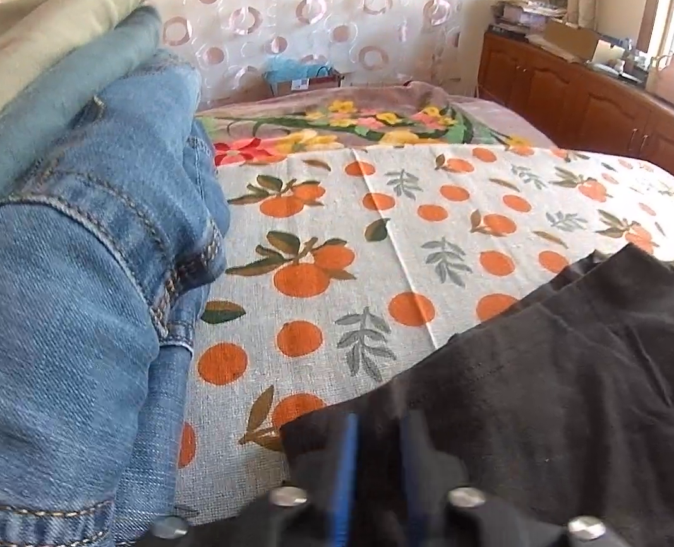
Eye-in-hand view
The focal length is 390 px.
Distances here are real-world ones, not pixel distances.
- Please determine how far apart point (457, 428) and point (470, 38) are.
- 227.8 centimetres.
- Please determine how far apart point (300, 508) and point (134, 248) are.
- 7.2 centimetres.
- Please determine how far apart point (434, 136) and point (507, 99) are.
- 116.1 centimetres.
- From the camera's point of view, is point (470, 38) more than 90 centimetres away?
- Yes.
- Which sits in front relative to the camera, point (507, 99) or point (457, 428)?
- Point (457, 428).
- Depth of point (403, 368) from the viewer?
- 15.1 centimetres.
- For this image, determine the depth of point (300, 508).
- 7.0 centimetres.
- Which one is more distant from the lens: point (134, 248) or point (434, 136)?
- Point (434, 136).
